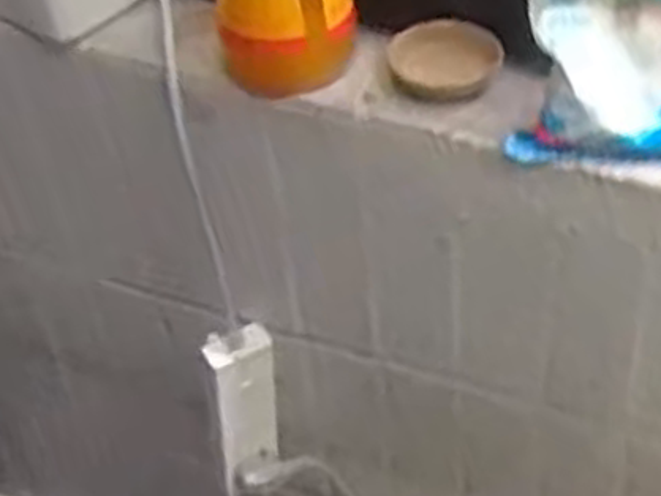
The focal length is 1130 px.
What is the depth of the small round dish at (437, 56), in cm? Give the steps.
Opposite edges: (384, 61), (503, 61)
Actual size ~ 8.0 cm
Size in pixels = 503 - 384 = 119 px
Depth = focal length * actual size / size in pixels = 1130 * 8.0 / 119 = 76.0 cm
